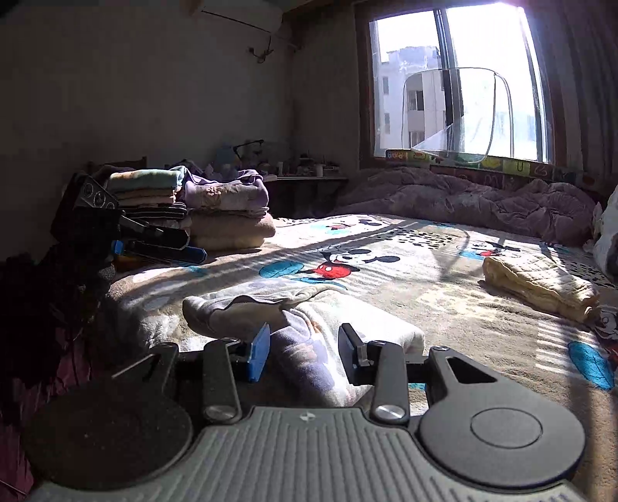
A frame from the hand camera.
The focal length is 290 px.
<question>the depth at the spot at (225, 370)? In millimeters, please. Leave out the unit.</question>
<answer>73</answer>
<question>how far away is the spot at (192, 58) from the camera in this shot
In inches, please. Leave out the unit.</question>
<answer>64.3</answer>
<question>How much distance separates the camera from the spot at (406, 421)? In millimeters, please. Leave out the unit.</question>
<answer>54</answer>
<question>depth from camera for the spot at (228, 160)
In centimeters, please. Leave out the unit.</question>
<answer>196.4</answer>
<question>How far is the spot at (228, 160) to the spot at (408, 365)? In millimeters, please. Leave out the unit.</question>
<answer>2117</answer>
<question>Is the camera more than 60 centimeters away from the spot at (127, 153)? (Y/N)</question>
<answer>Y</answer>
